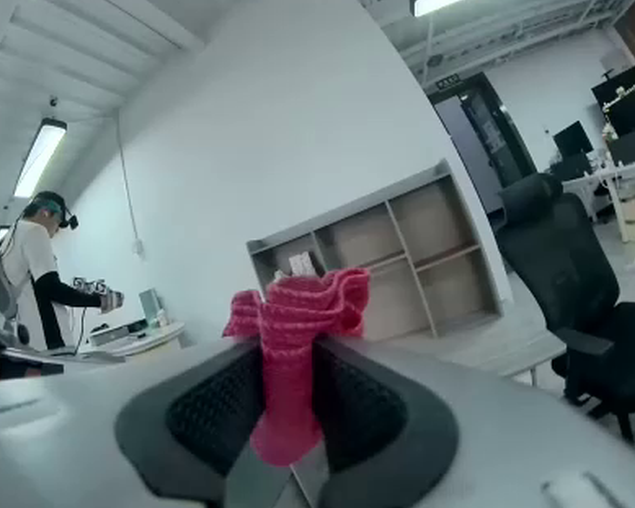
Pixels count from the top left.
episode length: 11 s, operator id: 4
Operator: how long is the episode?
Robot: 11 s
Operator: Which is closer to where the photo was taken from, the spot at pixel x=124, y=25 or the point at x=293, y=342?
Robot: The point at x=293, y=342.
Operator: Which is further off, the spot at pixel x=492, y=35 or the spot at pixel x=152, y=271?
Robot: The spot at pixel x=492, y=35.
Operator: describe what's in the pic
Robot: A dark two-fingered gripper holds a pinkish-red fabric item above a pale surface, with an open shelf unit, a black office chair and a person wearing head-mounted gear in the background.
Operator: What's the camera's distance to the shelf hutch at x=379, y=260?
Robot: Approx. 0.980 m.
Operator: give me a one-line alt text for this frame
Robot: Wrist-view of a gripper pinching a pinkish-red knitted item in a white-walled office.
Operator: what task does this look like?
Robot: picking up or handling a knitted fabric item
